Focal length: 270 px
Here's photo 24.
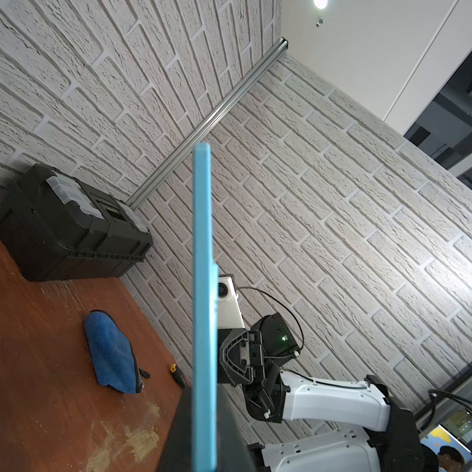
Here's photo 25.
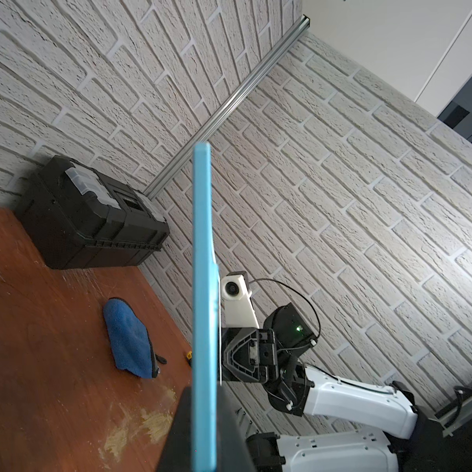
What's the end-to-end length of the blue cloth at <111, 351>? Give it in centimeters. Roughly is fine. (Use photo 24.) 17 cm.
